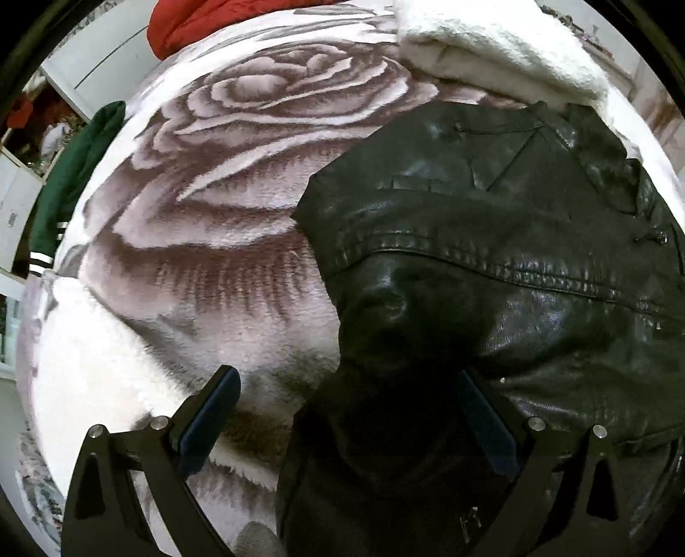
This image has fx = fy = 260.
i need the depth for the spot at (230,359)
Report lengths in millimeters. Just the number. 164
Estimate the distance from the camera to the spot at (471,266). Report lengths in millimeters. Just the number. 112
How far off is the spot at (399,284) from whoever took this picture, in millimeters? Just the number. 121
